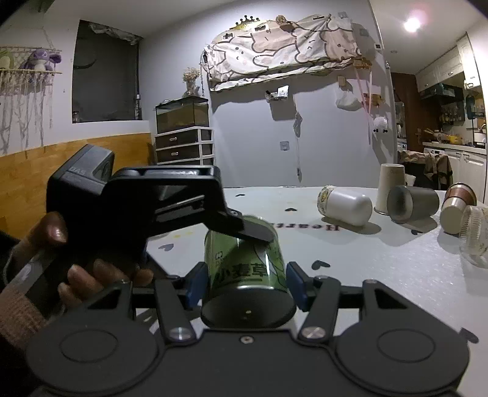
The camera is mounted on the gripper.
### Depth estimate for the beige cup at column 390, row 186, please. Round it. Use a full sentence.
The camera sees the beige cup at column 390, row 186 at a depth of 0.40m.

### What's the grasp width for the white cup at column 345, row 205? Round it. Use a full sentence.
The real-world width of the white cup at column 345, row 205 is close to 0.06m.

### Between the grey cup at column 412, row 206 and the white table at column 381, row 269, what's closest to the camera? Use a full sentence.
Of the grey cup at column 412, row 206 and the white table at column 381, row 269, the shallower in depth is the white table.

